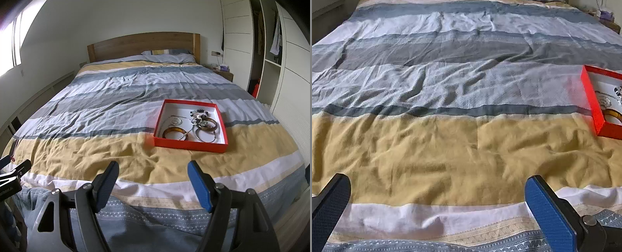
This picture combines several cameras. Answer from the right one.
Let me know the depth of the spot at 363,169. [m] 0.277 metres
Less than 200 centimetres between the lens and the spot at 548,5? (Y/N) Y
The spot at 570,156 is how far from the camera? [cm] 28.9 centimetres
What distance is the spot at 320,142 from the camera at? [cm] 30.4 centimetres
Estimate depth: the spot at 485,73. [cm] 46.6 centimetres
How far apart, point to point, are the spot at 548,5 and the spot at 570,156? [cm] 133.1 centimetres
